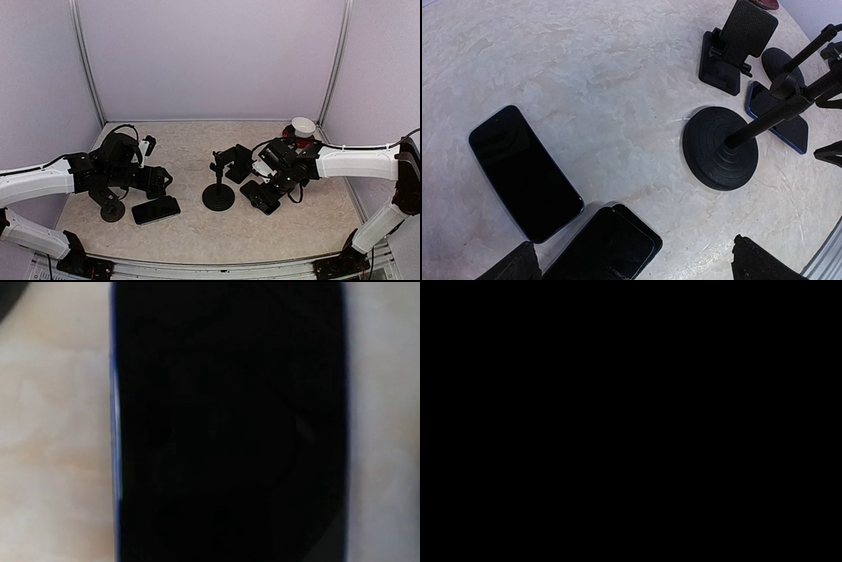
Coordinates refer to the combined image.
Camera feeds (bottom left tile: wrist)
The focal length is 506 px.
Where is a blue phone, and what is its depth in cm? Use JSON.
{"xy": [230, 457], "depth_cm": 15.0}
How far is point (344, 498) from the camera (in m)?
0.151
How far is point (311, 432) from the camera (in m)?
0.150
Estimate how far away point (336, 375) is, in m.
0.149
